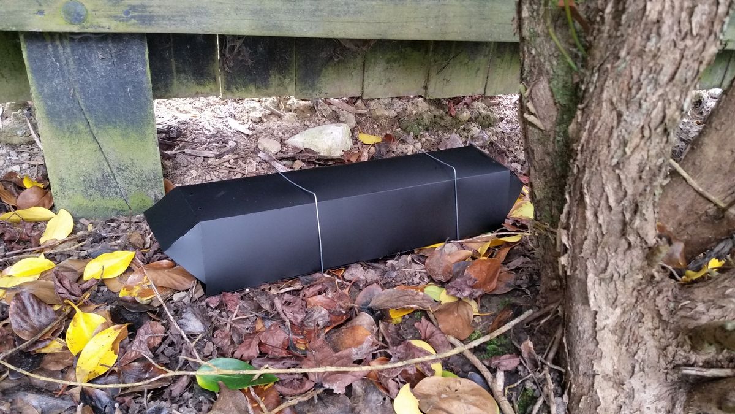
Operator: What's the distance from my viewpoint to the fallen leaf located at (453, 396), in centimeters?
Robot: Roughly 77.9 centimeters
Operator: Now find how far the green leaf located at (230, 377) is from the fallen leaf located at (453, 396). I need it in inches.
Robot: Roughly 8.6 inches
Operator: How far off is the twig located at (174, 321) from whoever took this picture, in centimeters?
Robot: Roughly 86.7 centimeters
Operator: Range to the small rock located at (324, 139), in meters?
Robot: Roughly 1.180 meters
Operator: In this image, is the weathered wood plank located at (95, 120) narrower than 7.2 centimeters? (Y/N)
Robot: N
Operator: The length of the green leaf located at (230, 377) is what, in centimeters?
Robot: Roughly 7.8 centimeters
